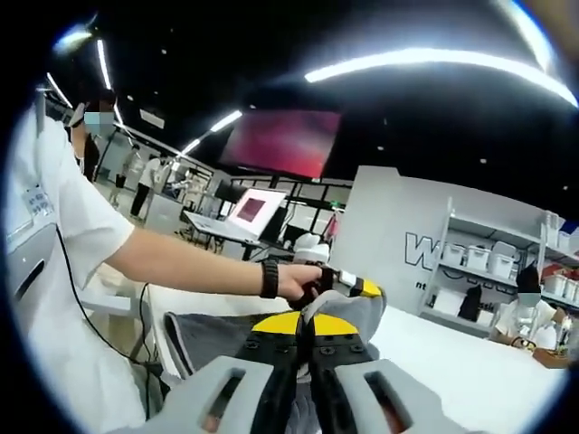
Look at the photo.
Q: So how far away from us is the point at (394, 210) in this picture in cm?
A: 246
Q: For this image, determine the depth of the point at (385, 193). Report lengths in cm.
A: 264
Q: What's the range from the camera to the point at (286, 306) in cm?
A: 42
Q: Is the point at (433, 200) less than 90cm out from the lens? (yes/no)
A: no
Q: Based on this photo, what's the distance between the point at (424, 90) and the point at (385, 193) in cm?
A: 163
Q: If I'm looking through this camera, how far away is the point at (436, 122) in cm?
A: 167
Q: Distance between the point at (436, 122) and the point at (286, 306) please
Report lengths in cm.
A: 260
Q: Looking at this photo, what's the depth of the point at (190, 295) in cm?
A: 30
